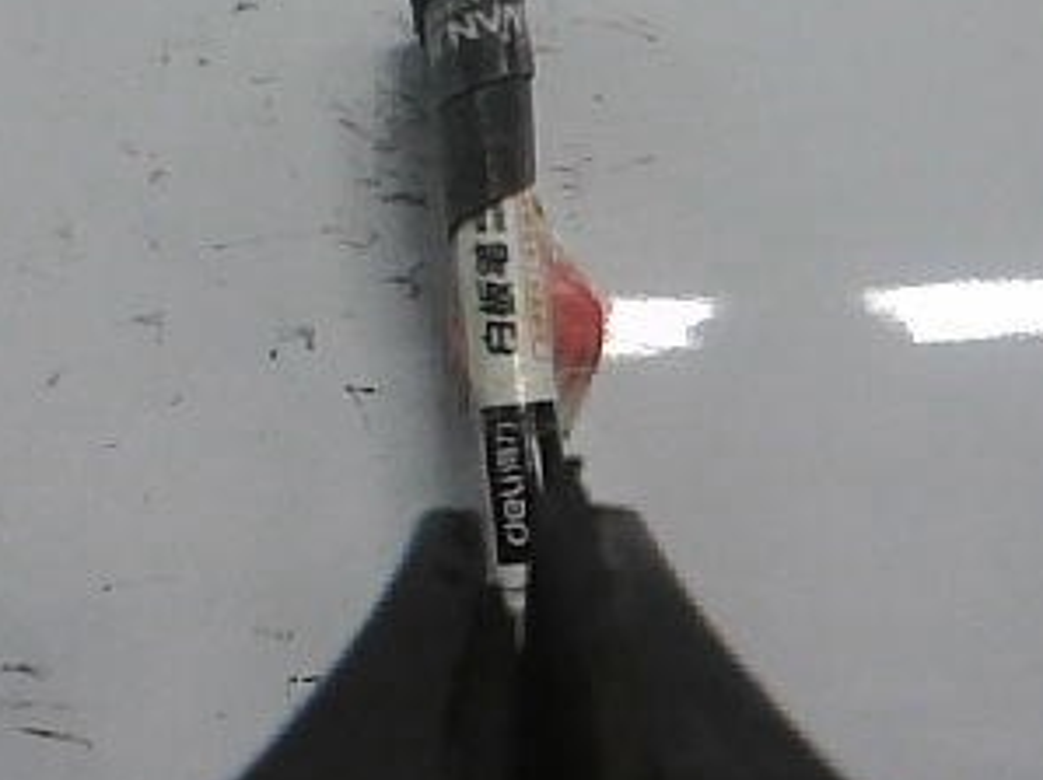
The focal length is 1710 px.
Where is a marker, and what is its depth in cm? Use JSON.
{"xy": [470, 19], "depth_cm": 30.8}
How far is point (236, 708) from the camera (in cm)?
32.3
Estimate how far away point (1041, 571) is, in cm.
33.1
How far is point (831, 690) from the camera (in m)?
0.327
